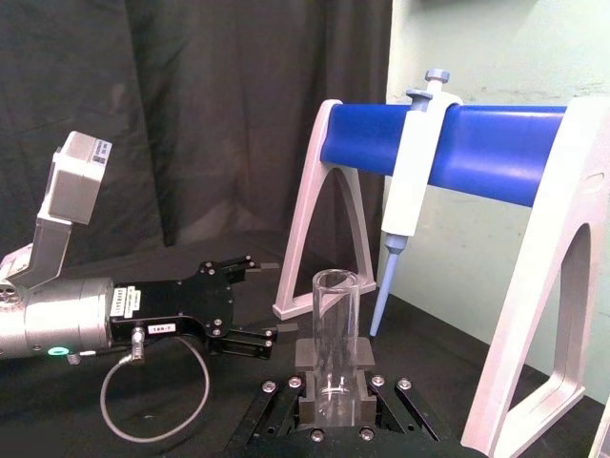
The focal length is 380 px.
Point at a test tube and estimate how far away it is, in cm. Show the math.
Location: (329, 352)
Edges: (315, 347), (356, 347)
Apparent size = 356 − 315 = 41 px
Real size ≈ 1.5 cm
Distance = focal length × real size ÷ apparent size = 380 × 1.5 ÷ 41 = 13.9 cm
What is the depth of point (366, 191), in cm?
85.8
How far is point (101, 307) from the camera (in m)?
0.28
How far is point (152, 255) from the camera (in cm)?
69.3
